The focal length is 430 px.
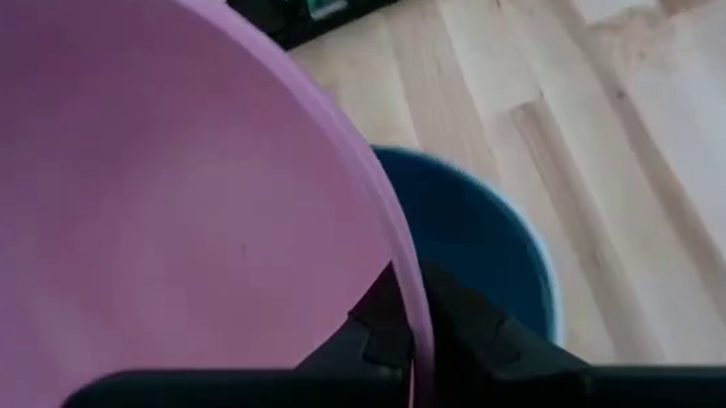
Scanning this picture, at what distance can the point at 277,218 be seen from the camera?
11.3 cm

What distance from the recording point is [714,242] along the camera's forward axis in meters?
0.21

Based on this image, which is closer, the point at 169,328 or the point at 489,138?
the point at 169,328

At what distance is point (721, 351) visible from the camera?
0.20 m

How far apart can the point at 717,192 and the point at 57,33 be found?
289 mm

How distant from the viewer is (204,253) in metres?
0.13

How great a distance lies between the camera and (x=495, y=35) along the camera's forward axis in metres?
0.32

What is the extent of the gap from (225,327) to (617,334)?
0.20m

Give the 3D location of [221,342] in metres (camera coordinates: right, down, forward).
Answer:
(-0.042, 0.041, 0.130)

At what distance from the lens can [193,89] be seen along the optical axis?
0.350 ft

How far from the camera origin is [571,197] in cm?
25.1

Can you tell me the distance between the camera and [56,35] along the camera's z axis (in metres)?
0.11

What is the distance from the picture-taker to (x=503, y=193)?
0.27 meters

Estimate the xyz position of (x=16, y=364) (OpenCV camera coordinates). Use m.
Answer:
(-0.106, 0.049, 0.135)

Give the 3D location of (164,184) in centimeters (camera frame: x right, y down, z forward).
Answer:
(-5.6, -0.6, 12.4)

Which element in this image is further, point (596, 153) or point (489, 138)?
point (489, 138)

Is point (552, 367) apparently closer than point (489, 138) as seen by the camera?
Yes

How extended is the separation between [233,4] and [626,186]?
0.31 m

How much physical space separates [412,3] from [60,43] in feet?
1.00

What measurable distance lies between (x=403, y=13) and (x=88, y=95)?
296mm

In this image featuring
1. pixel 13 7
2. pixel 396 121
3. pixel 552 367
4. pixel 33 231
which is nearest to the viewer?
pixel 552 367

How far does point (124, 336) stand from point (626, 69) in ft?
0.99

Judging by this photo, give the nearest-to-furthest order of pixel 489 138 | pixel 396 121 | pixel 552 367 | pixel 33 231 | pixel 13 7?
1. pixel 552 367
2. pixel 13 7
3. pixel 33 231
4. pixel 489 138
5. pixel 396 121
